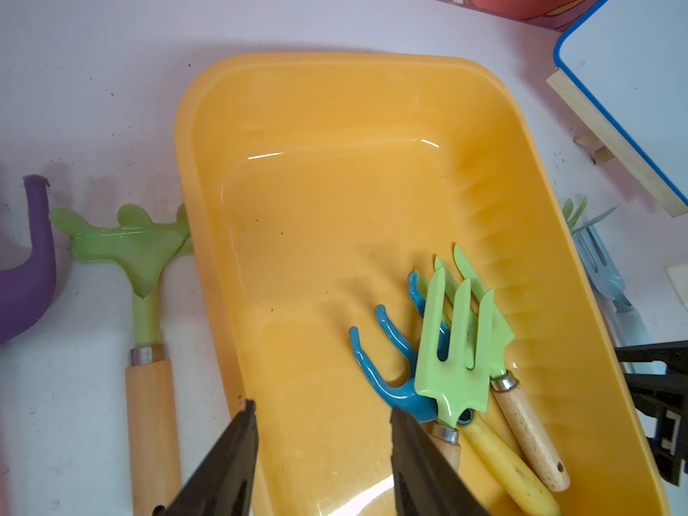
(1) Along the approach direction, how far is the blue hand rake at column 380, row 386 past the fingertips in centimeters?
Solution: That'd be 9 cm.
(2) Figure out the distance from the fingertips to the green rake at column 135, row 243. Answer in centimeters.
Solution: The green rake at column 135, row 243 is 15 cm away.
(3) How far does the blue hand rake at column 380, row 386 sit to either side of the jaws in centimeters?
Solution: I'd say 4 cm right.
